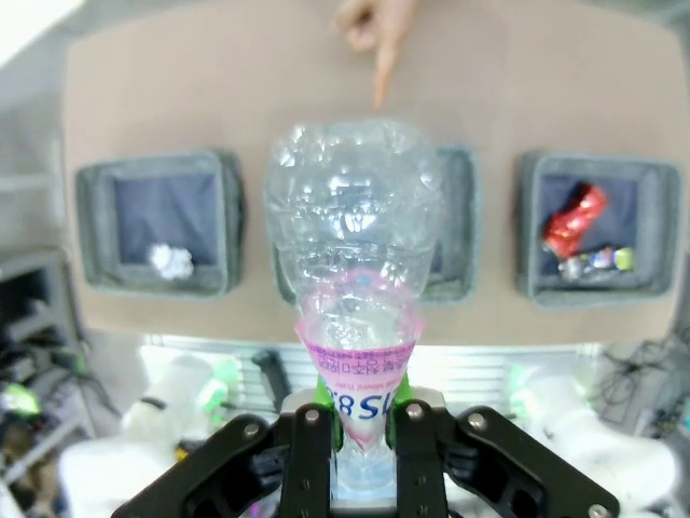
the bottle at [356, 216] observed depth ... 11 cm.
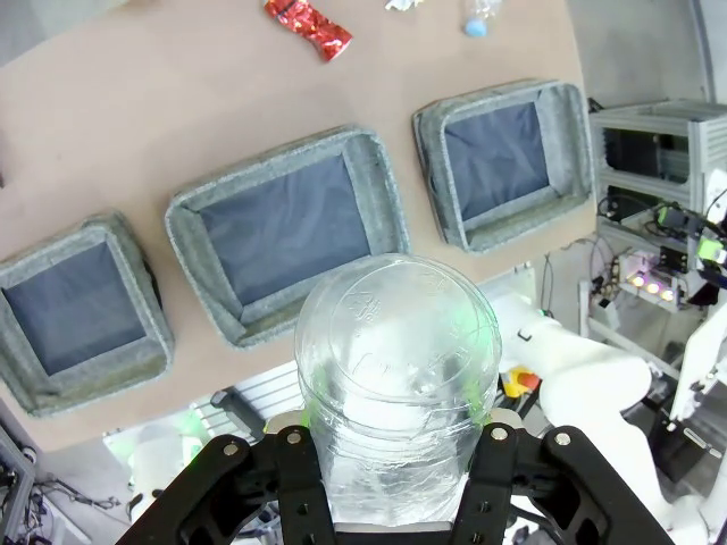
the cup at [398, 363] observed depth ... 10 cm.
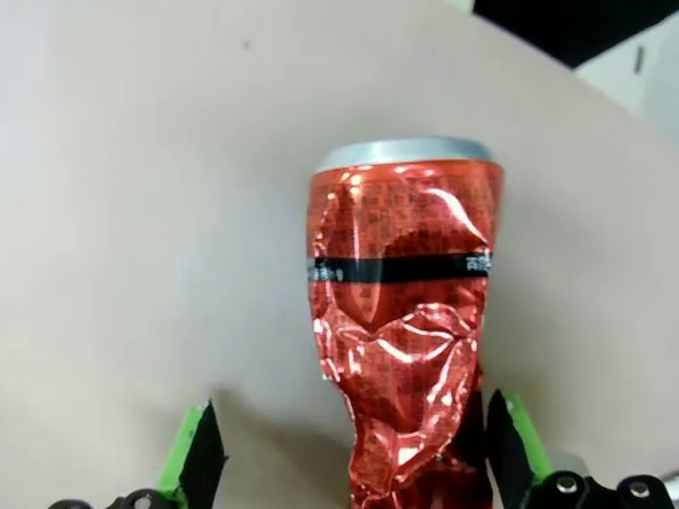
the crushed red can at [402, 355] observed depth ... 11 cm.
